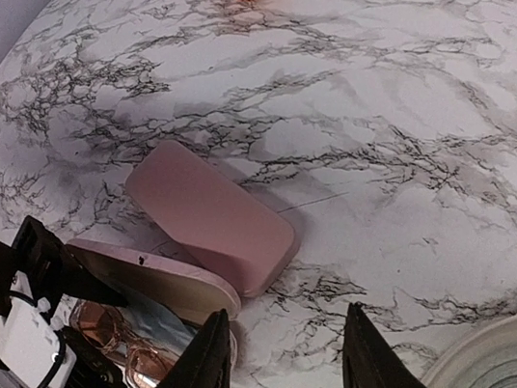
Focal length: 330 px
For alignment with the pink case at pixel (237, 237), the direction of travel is left.
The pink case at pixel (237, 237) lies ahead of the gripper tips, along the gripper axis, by 135 millimeters.
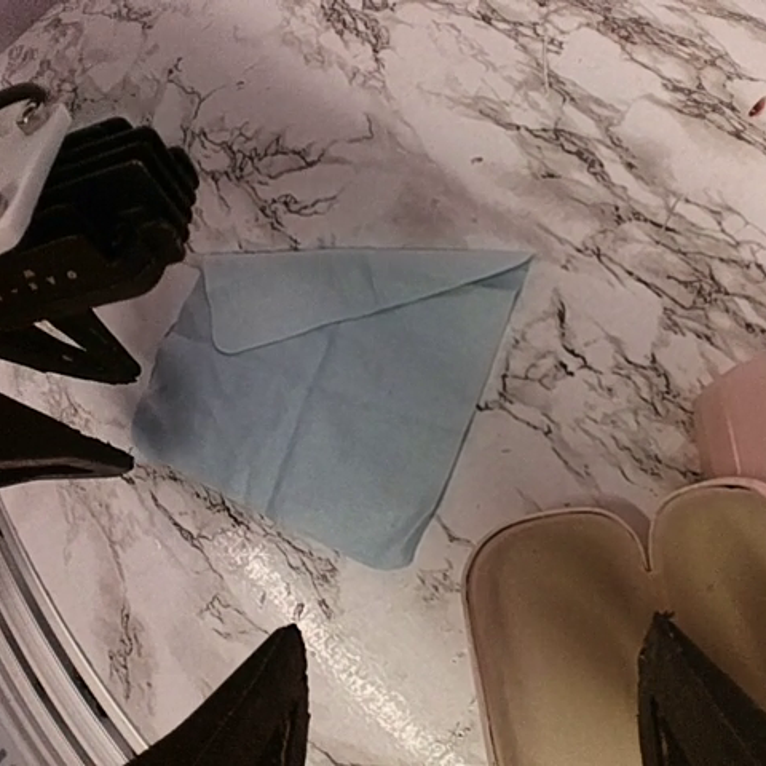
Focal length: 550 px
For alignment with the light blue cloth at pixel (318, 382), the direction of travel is left.
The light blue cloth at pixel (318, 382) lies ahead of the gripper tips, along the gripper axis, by 122 millimeters.
